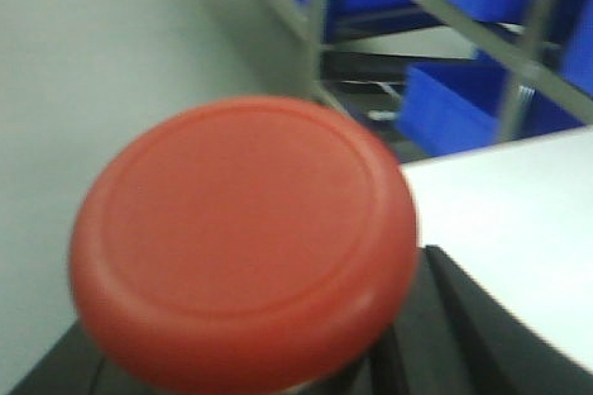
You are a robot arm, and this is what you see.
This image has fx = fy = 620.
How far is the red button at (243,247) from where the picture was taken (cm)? 7.2 centimeters.
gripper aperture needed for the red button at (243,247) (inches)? Around 1.6 inches across.
